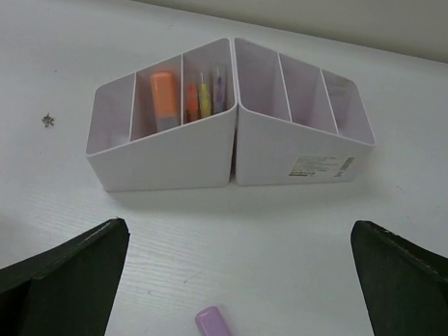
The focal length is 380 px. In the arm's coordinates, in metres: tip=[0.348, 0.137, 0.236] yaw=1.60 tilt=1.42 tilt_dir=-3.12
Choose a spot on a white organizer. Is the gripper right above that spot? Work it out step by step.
White organizer: pixel (163, 153)
Going straight down, the gripper lands at: (227, 334)
Offset right in the picture ≈ -0.066 m
Offset up in the picture ≈ 0.150 m
Picture right, in the arm's axes = (cos(yaw), sin(yaw)) = (cos(1.60), sin(1.60)) = (-0.029, 1.000)
Picture up, in the arm's axes = (-sin(yaw), cos(yaw)) = (-1.000, -0.029)
Move = offset right · picture right + offset up · picture up = -0.066 · (-0.029, 1.000) + 0.150 · (-1.000, -0.029) = (-0.148, -0.070) m
Goal = tip + move = (0.348, 0.137) + (-0.148, -0.070) = (0.200, 0.067) m
Length of the move = √((-0.148)² + (-0.070)²) = 0.164 m
Lined up (within 0.02 m)? 0.164 ≥ 0.02, so no
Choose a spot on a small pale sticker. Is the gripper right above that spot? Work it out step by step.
Small pale sticker: pixel (322, 166)
Going straight down, the gripper lands at: (227, 334)
Offset right in the picture ≈ 0.098 m
Offset up in the picture ≈ 0.167 m
Picture right, in the arm's axes = (cos(yaw), sin(yaw)) = (cos(1.60), sin(1.60)) = (-0.029, 1.000)
Picture up, in the arm's axes = (-sin(yaw), cos(yaw)) = (-1.000, -0.029)
Move = offset right · picture right + offset up · picture up = 0.098 · (-0.029, 1.000) + 0.167 · (-1.000, -0.029) = (-0.170, 0.093) m
Goal = tip + move = (0.348, 0.137) + (-0.170, 0.093) = (0.178, 0.230) m
Length of the move = √((-0.170)² + 0.093²) = 0.194 m
Lined up (within 0.02 m)? 0.194 ≥ 0.02, so no
